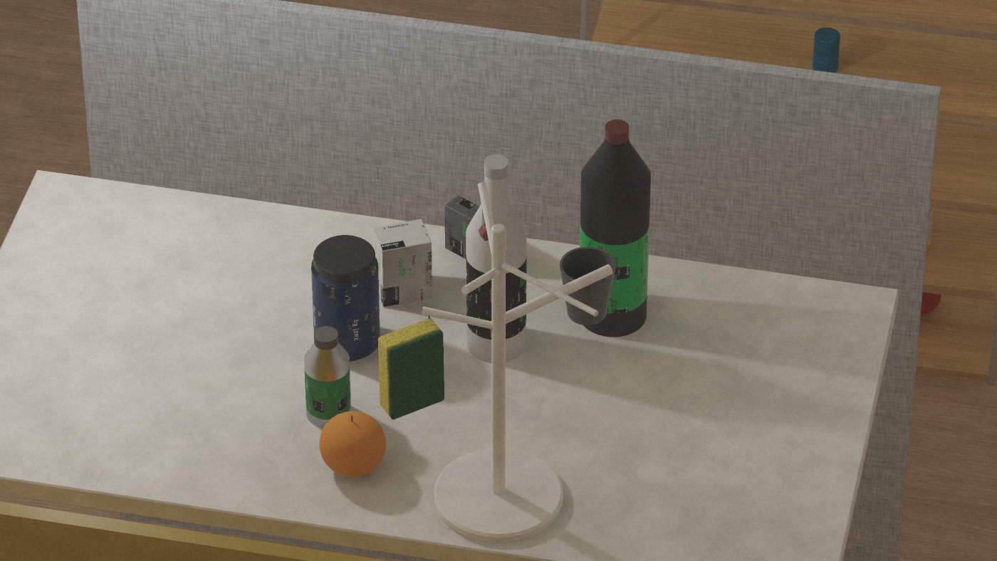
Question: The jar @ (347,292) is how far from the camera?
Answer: 5.24 metres

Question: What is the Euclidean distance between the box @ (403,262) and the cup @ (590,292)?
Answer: 0.43 metres

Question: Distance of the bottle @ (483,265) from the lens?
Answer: 5.21 metres

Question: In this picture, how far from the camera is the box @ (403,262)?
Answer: 5.36 metres

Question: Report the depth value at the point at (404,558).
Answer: 6.30 metres

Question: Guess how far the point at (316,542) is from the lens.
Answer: 6.32 metres

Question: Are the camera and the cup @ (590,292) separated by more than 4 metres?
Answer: yes

